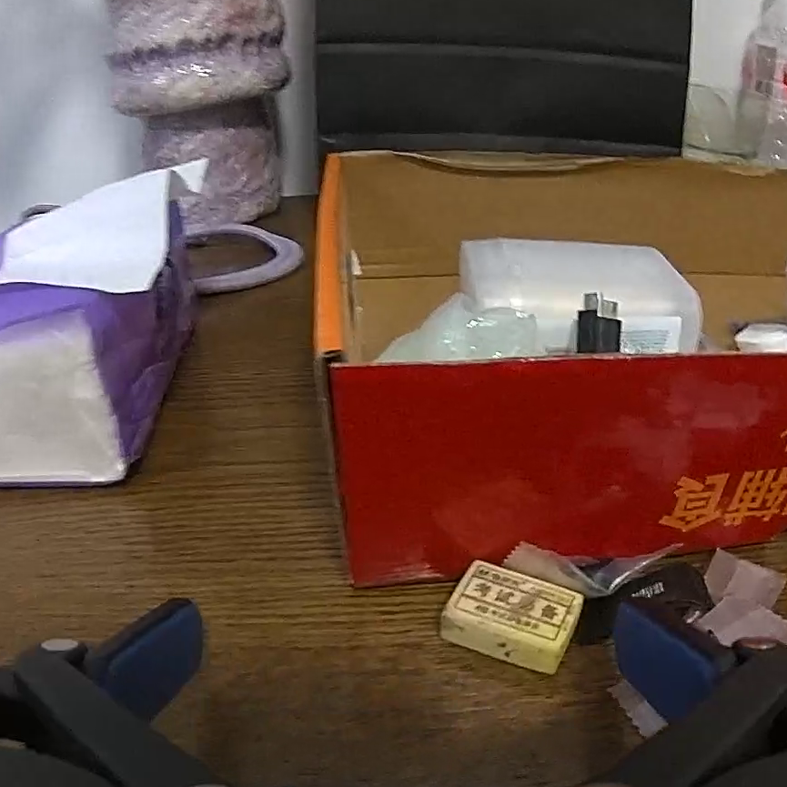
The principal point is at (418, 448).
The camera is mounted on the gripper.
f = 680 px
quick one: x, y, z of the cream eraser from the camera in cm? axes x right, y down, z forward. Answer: 2.6, 4.4, 16.3
